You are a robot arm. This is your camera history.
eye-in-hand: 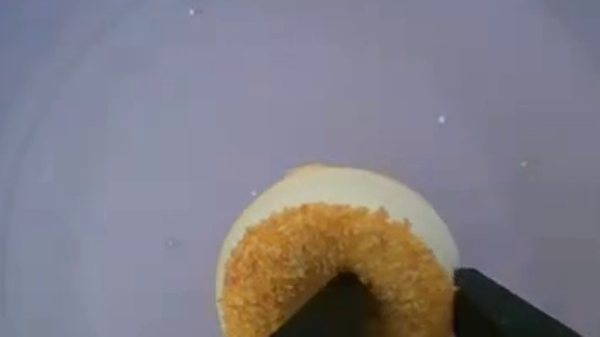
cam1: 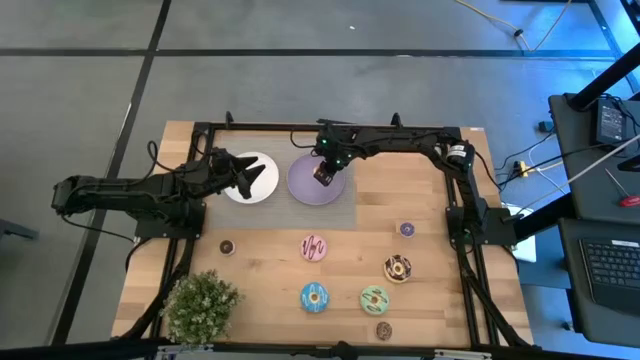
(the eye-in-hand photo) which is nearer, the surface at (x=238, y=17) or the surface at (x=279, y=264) the surface at (x=279, y=264)
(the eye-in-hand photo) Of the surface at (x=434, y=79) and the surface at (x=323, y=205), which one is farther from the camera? the surface at (x=434, y=79)
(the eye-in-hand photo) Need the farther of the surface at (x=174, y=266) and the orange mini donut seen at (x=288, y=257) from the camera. the surface at (x=174, y=266)
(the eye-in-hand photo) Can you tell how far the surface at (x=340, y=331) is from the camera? 8.0 cm
